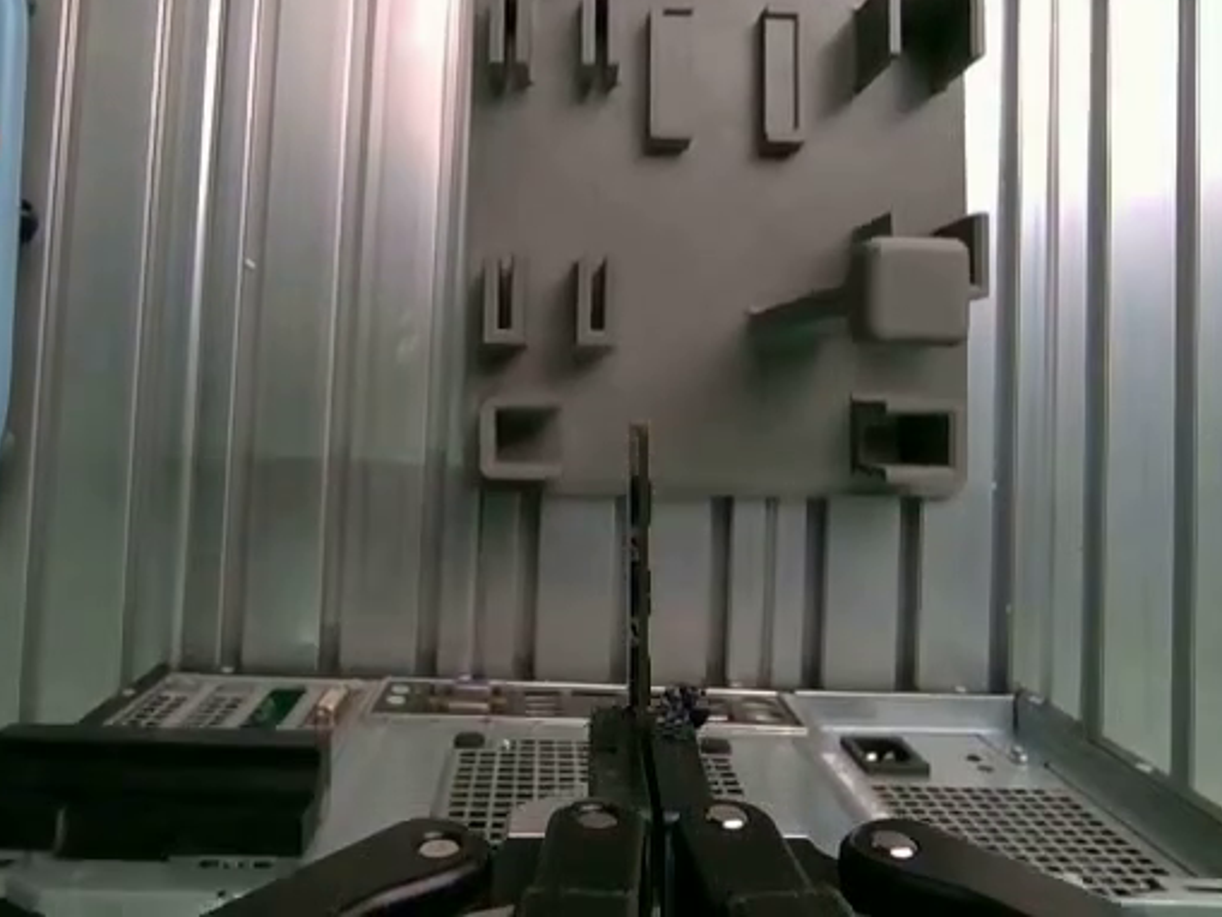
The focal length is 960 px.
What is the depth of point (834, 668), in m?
0.393
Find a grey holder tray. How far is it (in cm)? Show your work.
Location: (723, 246)
Edges: (469, 234), (985, 234)
Apparent size = 985 - 469 = 516 px
Real size ≈ 20.1 cm
Depth = focal length * real size / apparent size = 960 * 20.1 / 516 = 37.4 cm
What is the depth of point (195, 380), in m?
0.389
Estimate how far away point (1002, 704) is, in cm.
38.6
